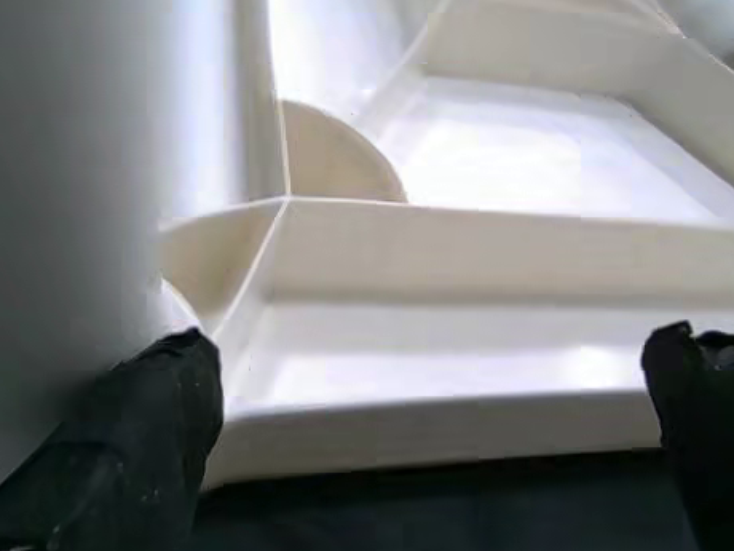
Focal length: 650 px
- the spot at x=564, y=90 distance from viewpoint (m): 0.260
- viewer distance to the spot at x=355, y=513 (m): 0.138
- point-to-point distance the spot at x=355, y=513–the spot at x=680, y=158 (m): 0.196
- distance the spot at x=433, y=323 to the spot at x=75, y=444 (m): 0.093
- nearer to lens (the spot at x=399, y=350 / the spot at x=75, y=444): spot at x=75, y=444
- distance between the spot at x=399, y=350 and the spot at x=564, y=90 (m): 0.168
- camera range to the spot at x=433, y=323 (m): 0.147
